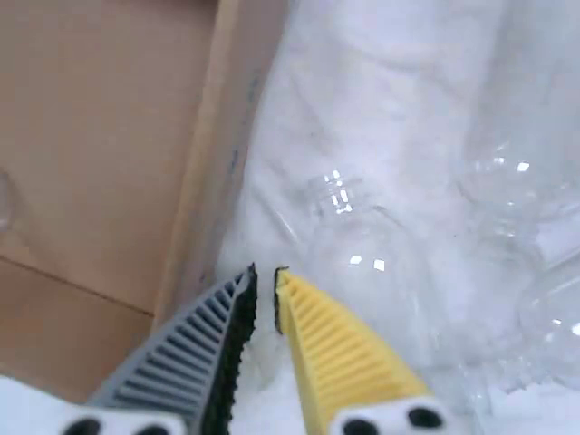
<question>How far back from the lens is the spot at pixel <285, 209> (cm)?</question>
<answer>15.6</answer>
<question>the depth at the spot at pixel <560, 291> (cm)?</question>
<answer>14.8</answer>
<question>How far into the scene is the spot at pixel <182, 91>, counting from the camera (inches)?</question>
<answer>5.7</answer>
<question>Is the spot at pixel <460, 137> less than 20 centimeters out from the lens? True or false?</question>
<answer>true</answer>
